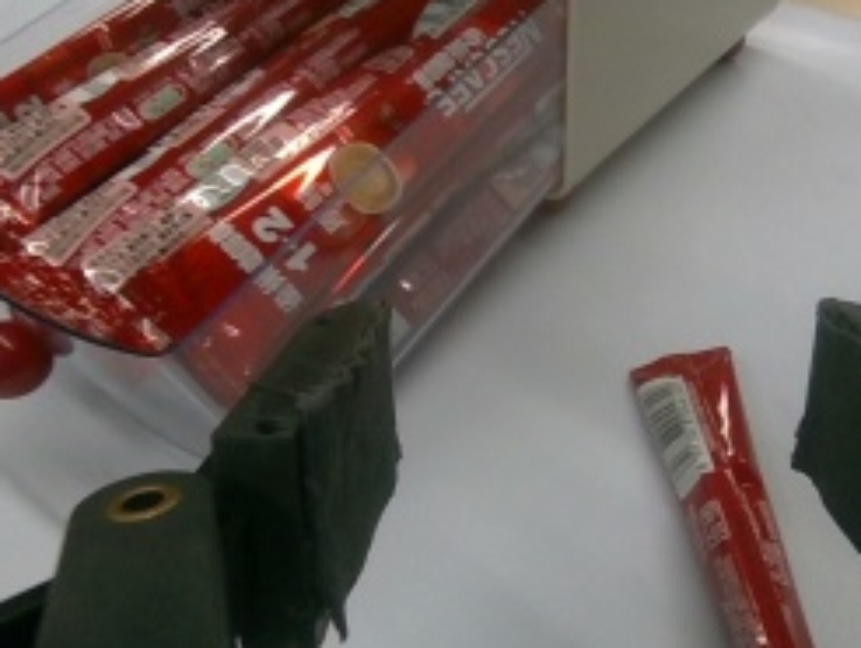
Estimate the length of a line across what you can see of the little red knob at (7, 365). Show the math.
True span ≈ 1.7 cm
Edges: (7, 320), (7, 397)
Span in pixels = 397 − 320 = 77 px
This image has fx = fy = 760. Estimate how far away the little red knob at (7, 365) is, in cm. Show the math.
Distance = focal length × true span ÷ span in pixels = 760 × 1.7 ÷ 77 = 16.8 cm
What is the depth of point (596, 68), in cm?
20.6
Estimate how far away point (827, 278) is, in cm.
22.8
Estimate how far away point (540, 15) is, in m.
0.19
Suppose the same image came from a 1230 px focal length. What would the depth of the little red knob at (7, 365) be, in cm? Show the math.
Distance = focal length × true span ÷ span in pixels = 1230 × 1.7 ÷ 77 = 27.2 cm
